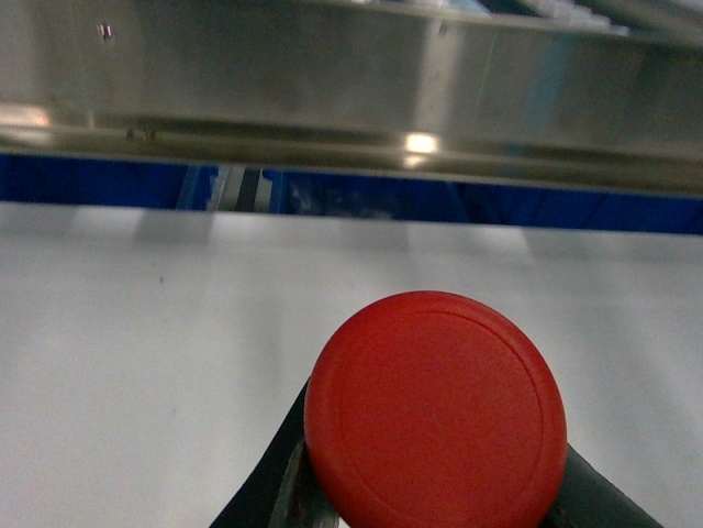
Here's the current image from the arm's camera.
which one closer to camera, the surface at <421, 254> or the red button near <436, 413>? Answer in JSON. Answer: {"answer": "red button near <436, 413>"}
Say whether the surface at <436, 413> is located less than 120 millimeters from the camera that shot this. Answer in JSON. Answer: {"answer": true}
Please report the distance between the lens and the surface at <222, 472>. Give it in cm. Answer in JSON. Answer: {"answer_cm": 24.5}
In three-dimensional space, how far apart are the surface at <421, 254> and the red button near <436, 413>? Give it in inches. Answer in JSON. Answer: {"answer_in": 12.2}
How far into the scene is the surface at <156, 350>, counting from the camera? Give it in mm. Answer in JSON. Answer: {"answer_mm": 287}
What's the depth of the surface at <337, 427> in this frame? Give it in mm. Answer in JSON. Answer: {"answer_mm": 63}
